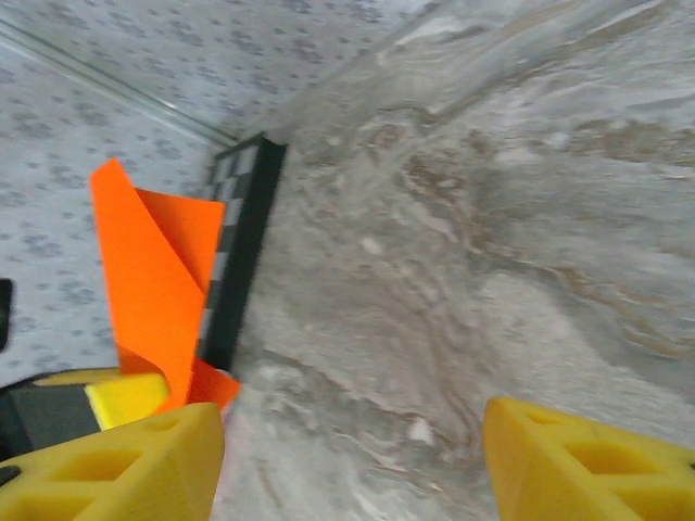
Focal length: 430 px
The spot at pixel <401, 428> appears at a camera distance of 33.1 cm.
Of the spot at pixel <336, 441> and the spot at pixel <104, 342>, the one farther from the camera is the spot at pixel <104, 342>.
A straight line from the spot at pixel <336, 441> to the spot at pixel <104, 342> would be 49.0 cm long.
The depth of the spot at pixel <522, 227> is 30.3 cm.
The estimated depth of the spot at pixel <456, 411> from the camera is 30.0 cm.
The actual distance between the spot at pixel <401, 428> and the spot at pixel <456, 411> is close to 5.3 cm.
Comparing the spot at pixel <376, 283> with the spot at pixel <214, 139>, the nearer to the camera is the spot at pixel <376, 283>.
